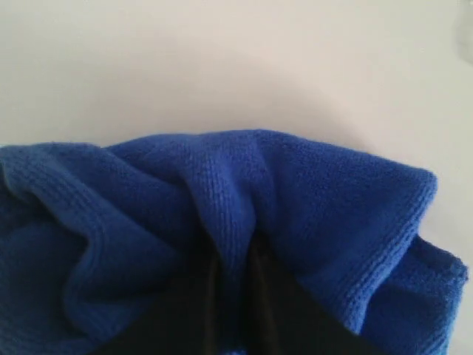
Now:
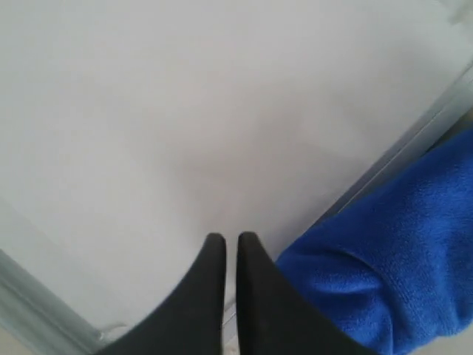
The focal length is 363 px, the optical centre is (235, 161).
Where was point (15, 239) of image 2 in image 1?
out of view
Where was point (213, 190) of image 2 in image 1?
out of view
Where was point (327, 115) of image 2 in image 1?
out of view
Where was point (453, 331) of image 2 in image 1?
out of view
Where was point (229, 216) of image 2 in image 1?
out of view
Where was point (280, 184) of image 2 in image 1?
out of view
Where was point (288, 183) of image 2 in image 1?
out of view
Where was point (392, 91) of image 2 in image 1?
out of view
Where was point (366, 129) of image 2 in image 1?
out of view
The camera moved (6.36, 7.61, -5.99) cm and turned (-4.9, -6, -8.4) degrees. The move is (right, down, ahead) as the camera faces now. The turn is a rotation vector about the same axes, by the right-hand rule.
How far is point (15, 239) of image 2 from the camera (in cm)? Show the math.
In image 1: out of view, so can't triangulate
Depth ≈ 22.1 cm
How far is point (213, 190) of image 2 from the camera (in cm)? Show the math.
In image 1: out of view, so can't triangulate
Depth ≈ 20.3 cm
